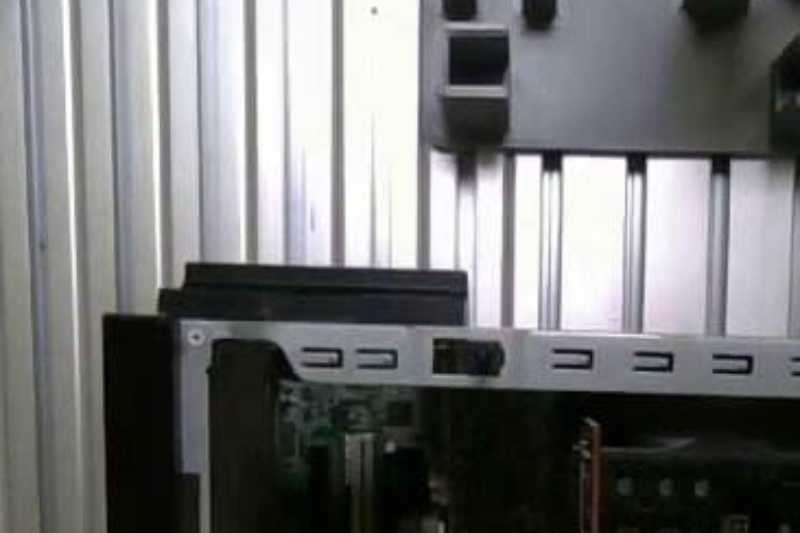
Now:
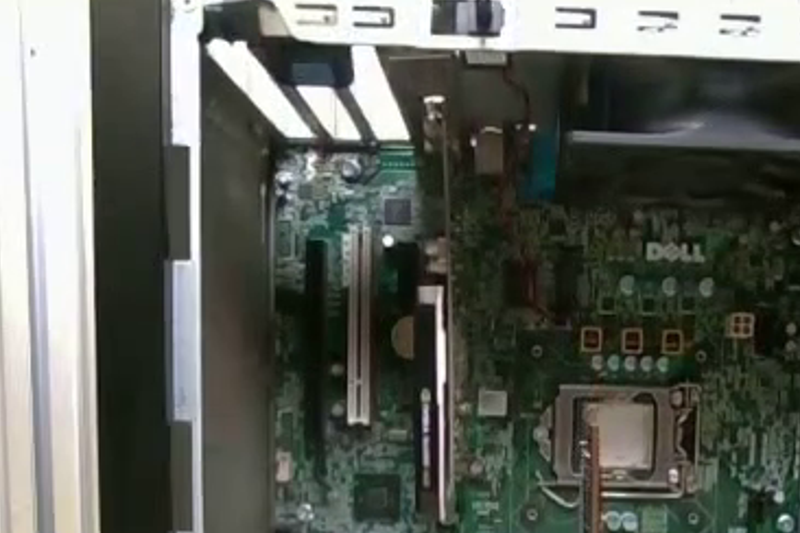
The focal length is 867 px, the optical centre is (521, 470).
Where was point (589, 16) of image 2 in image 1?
[585, 356]
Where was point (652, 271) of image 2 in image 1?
[649, 473]
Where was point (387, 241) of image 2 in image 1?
[390, 448]
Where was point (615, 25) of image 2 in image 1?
[611, 365]
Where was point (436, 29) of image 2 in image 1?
[437, 369]
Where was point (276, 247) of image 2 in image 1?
[281, 449]
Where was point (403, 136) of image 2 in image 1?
hidden
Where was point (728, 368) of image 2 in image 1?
out of view
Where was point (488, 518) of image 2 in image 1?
out of view
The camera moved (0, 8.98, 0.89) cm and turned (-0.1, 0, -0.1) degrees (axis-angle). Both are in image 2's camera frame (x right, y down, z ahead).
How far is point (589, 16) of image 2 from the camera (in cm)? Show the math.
In image 1: (585, 356)
Lens distortion: small
With the camera's turn undone = (585, 356) rotated by (0.1, 0, 0.1) degrees = (585, 355)
Shift in y = 355 - 16 = 339 px
Pixels from centre = 355 - 470 = -115 px
Depth = (focal length × move down - pixels from centre × move ahead) / shift = (867 × 8.98 - (-115) × 0.89) / 339 = (7785.66 - (-102.35)) / 339 = 7888.01 / 339 = 23.3 cm
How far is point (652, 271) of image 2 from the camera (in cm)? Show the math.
In image 1: (649, 473)
Lens distortion: small
With the camera's turn undone = (649, 473) rotated by (0.1, 0, 0.1) degrees = (649, 472)
Shift in y = 472 - 271 = 201 px
Pixels from centre = 472 - 470 = 2 px
Depth = (focal length × move down - pixels from centre × move ahead) / shift = (867 × 8.98 - 2 × 0.89) / 201 = (7785.66 - 1.78) / 201 = 7783.88 / 201 = 38.7 cm
